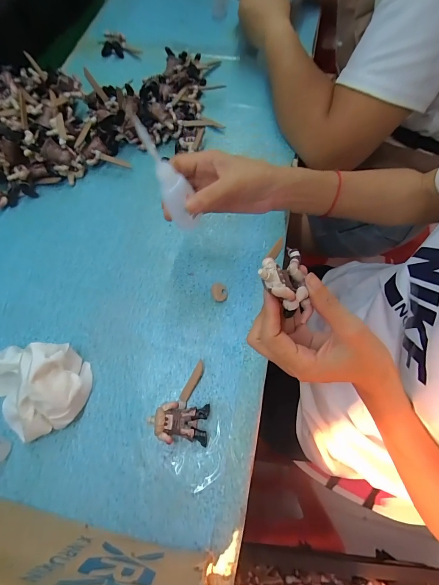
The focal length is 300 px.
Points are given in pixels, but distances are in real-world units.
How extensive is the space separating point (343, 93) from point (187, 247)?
0.883 ft

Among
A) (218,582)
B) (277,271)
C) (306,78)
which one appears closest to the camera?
(277,271)

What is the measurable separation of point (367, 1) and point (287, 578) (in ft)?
2.671

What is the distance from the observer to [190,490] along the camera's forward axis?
0.275 m

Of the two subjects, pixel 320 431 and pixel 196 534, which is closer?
pixel 196 534

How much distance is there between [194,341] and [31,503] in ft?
0.690

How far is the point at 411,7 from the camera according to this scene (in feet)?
1.003

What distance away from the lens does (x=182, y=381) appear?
0.314 meters

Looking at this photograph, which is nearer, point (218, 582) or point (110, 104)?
point (218, 582)

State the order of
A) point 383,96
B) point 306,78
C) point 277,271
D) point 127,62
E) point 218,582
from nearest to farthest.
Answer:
point 277,271 < point 218,582 < point 383,96 < point 306,78 < point 127,62

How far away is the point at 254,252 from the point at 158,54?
0.428 metres

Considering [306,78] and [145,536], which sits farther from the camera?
[306,78]

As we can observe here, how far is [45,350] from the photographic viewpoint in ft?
0.903

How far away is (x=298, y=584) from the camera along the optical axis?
17.86 inches

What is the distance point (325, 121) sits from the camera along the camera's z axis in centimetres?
38.9

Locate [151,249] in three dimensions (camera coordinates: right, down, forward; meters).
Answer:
(-0.088, -0.056, 0.383)

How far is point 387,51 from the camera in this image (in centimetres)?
32.6

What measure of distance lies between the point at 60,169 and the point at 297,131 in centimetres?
33.5

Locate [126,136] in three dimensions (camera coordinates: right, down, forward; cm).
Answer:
(-13.5, -22.7, 43.1)

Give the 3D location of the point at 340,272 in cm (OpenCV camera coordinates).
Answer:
(20.4, -3.3, 50.2)

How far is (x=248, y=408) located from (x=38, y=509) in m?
0.213

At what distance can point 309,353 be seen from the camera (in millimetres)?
223

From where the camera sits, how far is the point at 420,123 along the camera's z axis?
1.488 feet
